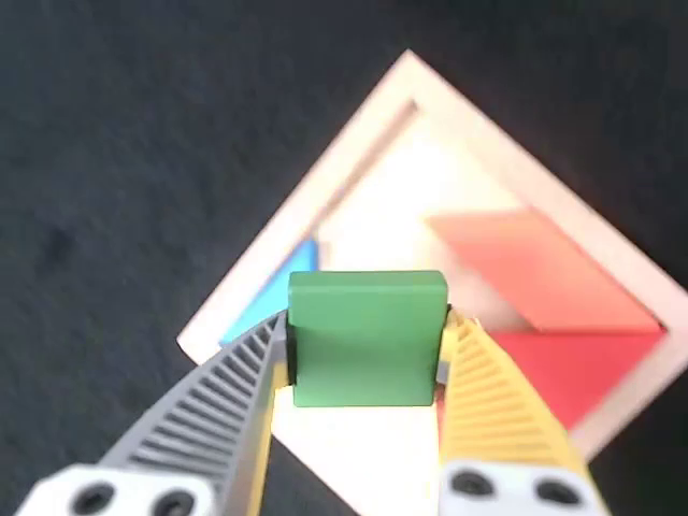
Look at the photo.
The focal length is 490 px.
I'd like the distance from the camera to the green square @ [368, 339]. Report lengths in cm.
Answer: 11.9
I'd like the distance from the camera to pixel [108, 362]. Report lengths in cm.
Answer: 17.9
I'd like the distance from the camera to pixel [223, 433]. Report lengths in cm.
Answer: 8.6
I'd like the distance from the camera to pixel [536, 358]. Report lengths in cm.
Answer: 14.5
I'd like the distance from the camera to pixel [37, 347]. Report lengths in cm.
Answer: 18.3
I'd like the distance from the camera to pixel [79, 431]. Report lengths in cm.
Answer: 18.2
